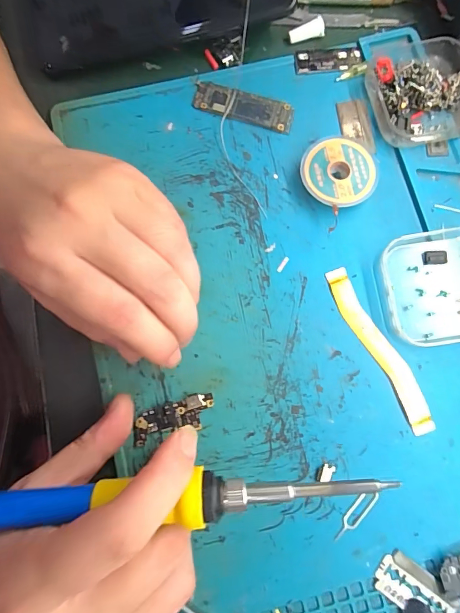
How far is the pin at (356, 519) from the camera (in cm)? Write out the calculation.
Edges: (371, 494), (337, 539)
Real span ≈ 3.0 cm
Apparent span = √((371 − 337)² + (539 − 494)²) = 56 px
Focal length ≈ 380 px
Depth = focal length × real span ÷ apparent span = 380 × 3.0 ÷ 56 = 20.4 cm
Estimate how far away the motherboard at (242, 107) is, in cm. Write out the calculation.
Edges: (194, 93), (291, 120)
Real span ≈ 6.5 cm
Apparent span = √((291 − 194)² + (120 − 93)²) = 101 px
Depth = focal length × real span ÷ apparent span = 380 × 6.5 ÷ 101 = 24.5 cm
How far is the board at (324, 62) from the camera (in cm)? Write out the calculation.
Edges: (294, 63), (363, 58)
Real span ≈ 4.6 cm
Apparent span = √((363 − 294)² + (63 − 58)²) = 69 px
Depth = focal length × real span ÷ apparent span = 380 × 4.6 ÷ 69 = 25.3 cm
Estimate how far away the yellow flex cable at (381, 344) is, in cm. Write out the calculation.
Edges: (331, 271), (430, 431)
Real span ≈ 10.8 cm
Apparent span = √((430 − 331)² + (431 − 271)²) = 188 px
Depth = focal length × real span ÷ apparent span = 380 × 10.8 ÷ 188 = 21.8 cm
